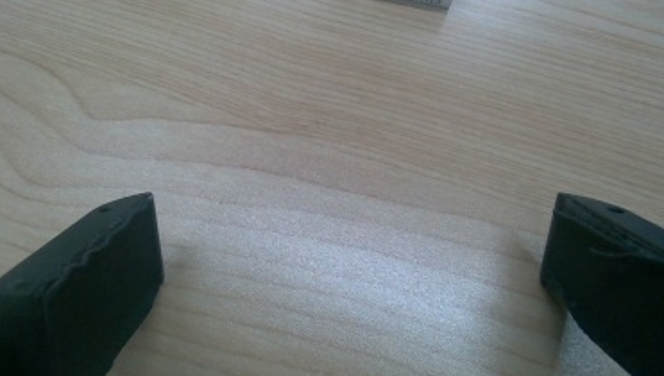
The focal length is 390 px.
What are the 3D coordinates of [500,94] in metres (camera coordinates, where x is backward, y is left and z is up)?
(-0.123, -0.052, 0.029)

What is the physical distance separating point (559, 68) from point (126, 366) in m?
0.150

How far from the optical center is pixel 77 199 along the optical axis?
103mm

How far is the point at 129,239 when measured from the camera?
6.7cm

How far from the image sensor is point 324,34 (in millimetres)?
132

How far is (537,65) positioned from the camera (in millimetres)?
129

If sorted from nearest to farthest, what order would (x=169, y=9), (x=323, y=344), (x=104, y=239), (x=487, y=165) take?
(x=104, y=239) → (x=323, y=344) → (x=487, y=165) → (x=169, y=9)

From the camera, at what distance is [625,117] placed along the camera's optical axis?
121 mm

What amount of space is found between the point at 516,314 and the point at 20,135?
0.476ft

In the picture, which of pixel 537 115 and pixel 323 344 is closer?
pixel 323 344

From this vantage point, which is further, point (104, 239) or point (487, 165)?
point (487, 165)

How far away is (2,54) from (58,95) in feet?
0.097

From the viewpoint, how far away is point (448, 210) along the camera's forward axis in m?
0.105

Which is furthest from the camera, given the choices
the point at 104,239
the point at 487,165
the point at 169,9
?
the point at 169,9

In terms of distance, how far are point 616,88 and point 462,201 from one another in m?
0.068

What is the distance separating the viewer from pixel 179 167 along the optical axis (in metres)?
0.108

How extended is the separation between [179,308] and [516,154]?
99 millimetres

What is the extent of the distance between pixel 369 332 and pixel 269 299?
0.025 m

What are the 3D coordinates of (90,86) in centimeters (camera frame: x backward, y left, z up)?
(-12.0, 7.7, 3.2)

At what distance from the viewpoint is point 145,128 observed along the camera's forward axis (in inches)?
4.47

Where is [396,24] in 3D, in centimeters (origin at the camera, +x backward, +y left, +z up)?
(-13.5, -2.2, 5.7)

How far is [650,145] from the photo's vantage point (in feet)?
0.383

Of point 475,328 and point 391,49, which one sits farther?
point 391,49
